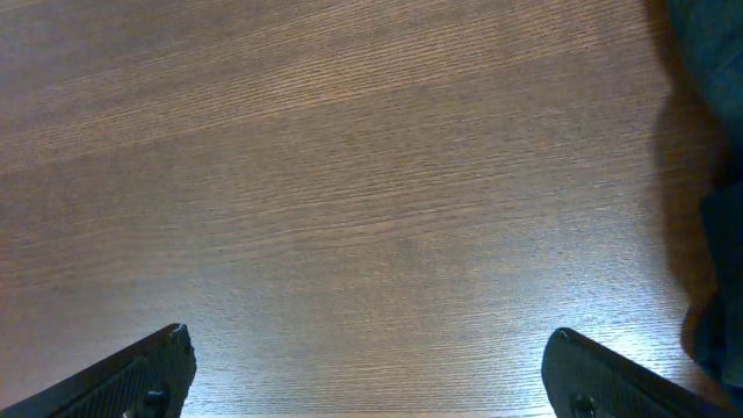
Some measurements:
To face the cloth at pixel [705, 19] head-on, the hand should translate 0.196 metres right and 0.081 metres up.
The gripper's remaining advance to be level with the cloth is 0.175 metres.
